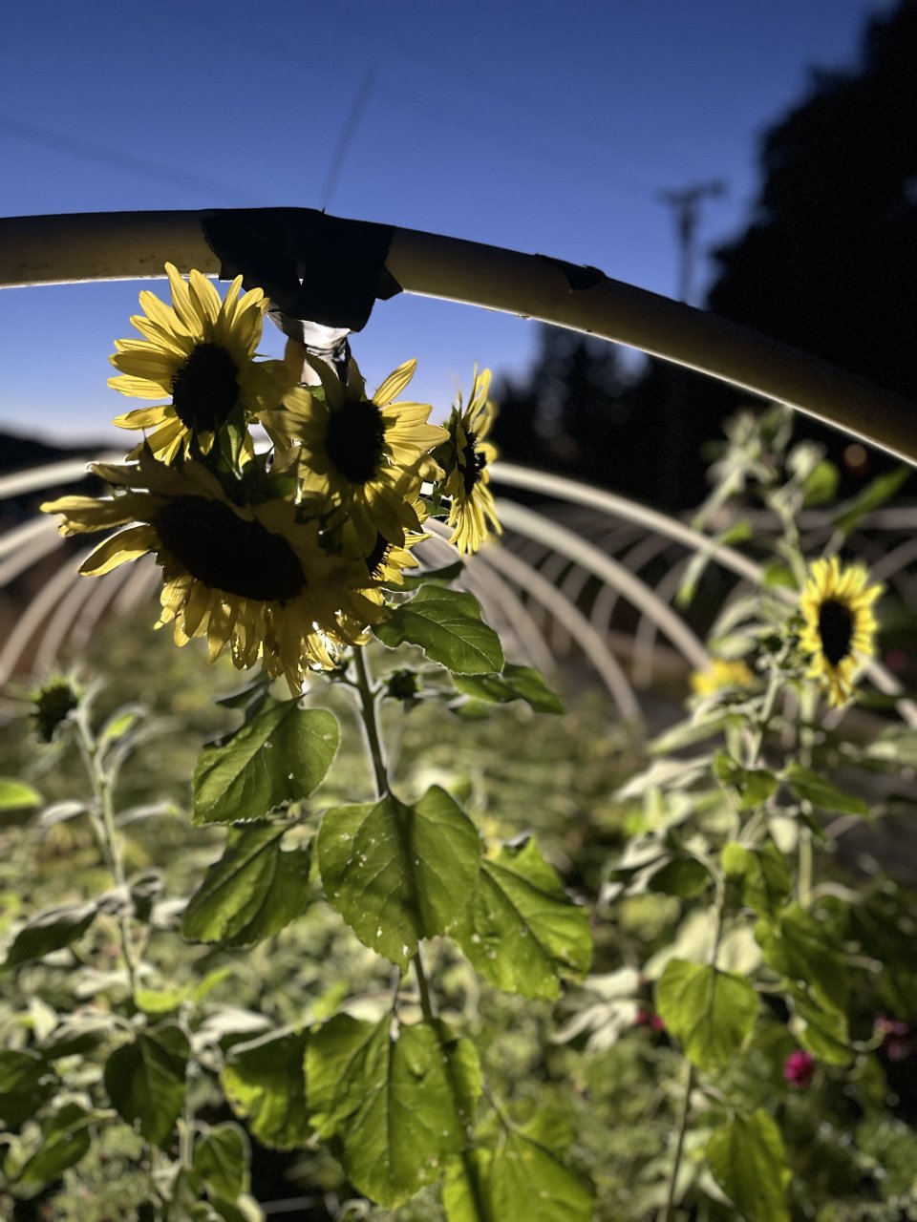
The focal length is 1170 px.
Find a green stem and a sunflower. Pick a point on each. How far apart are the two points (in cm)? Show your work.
Green stem: pixel (108, 840), depth ≈ 96.0 cm
Sunflower: pixel (227, 565), depth ≈ 55.5 cm
Gap in the image plane ≈ 27.5 cm
Depth gap = 96.0 - 55.5 = 40.5 cm
Total distance = √(gap in the image plane² + depth gap²) = √(27.5² + 40.5²) = 49.0 cm
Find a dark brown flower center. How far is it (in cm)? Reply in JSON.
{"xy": [229, 550], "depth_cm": 54.7}
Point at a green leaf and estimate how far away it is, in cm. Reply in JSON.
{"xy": [392, 1100], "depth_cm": 73.0}
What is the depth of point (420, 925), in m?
0.634
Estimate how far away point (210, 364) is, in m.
0.577
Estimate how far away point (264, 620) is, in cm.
58.8
